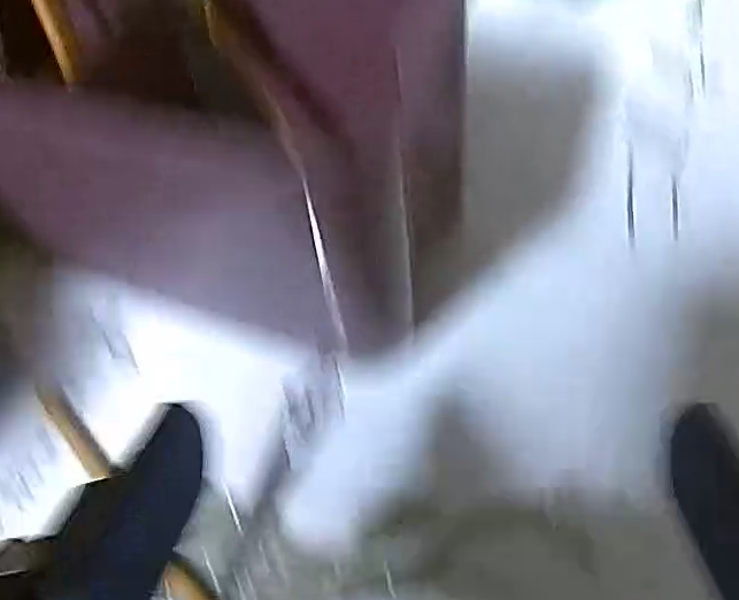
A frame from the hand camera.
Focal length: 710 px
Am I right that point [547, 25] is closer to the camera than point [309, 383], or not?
No

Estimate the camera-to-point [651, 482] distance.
0.193 metres

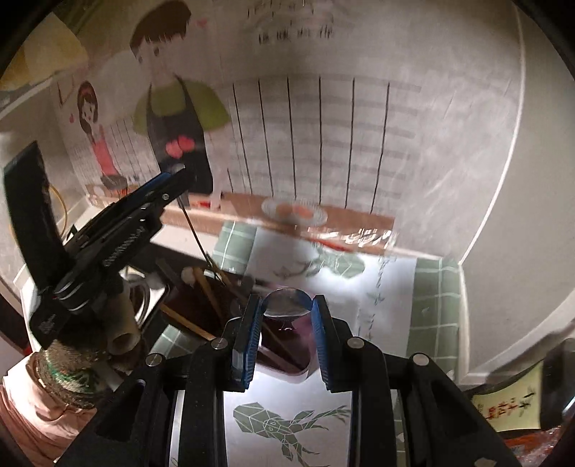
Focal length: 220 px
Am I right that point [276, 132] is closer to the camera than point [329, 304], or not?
Yes

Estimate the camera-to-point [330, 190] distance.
0.319 metres

